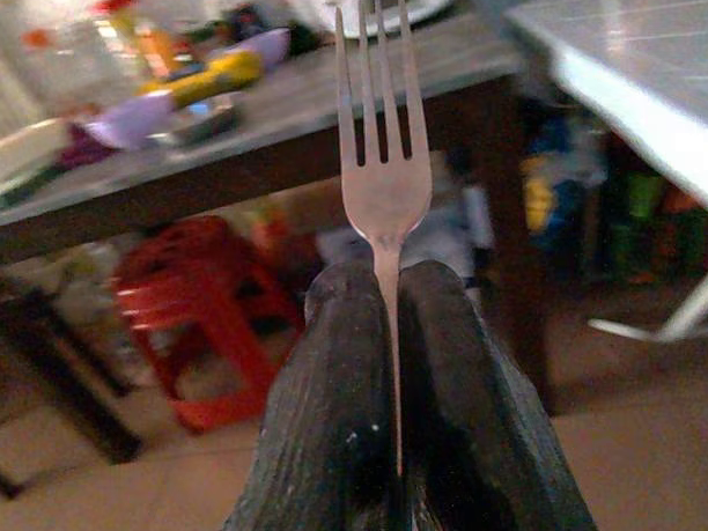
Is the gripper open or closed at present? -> The gripper is closed, with its two dark fingers brought together.
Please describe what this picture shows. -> The picture shows a metal fork held upright between two dark gripper fingers, with a cluttered table, a red plastic stool and a tiled floor blurred in the background.
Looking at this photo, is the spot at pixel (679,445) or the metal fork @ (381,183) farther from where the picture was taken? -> the spot at pixel (679,445)
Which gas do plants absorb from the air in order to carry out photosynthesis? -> Plants absorb carbon dioxide for photosynthesis.
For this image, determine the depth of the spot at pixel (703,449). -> 836 millimeters
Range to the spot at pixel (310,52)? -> 1040 millimeters
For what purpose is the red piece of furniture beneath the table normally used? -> It is a stool, which is normally used for sitting.
